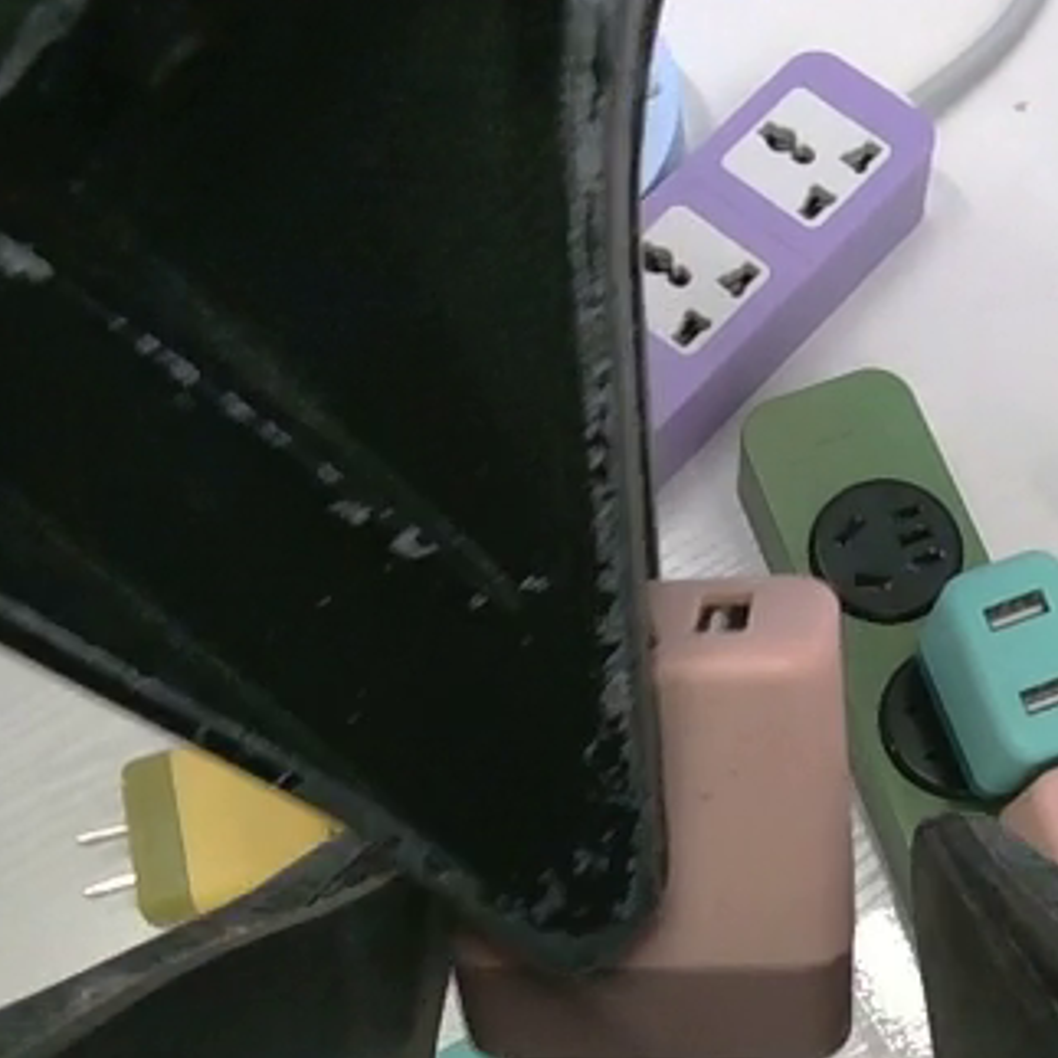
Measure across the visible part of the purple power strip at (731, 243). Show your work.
Real span ≈ 5.5 cm
Edges: (666, 181), (818, 325)
Apparent span = √((818 - 666)² + (325 - 181)²) = 209 px
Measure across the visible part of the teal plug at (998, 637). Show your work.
Real span ≈ 4.1 cm
Edges: (967, 571), (1057, 760)
Apparent span = √((1057 - 967)² + (760 - 571)²) = 209 px
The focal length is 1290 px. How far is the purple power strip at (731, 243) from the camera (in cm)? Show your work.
Distance from the camera = focal length · real span / apparent span = 1290 · 5.5 / 209 = 33.9 cm
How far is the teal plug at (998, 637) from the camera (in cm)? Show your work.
Distance from the camera = focal length · real span / apparent span = 1290 · 4.1 / 209 = 25.3 cm
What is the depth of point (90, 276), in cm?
8.0
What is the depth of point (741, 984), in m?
0.123
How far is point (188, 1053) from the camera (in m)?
0.078
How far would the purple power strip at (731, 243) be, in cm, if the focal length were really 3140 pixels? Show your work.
Distance from the camera = focal length · real span / apparent span = 3140 · 5.5 / 209 = 82.6 cm
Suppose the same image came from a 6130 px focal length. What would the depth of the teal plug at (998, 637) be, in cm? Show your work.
Distance from the camera = focal length · real span / apparent span = 6130 · 4.1 / 209 = 120.3 cm
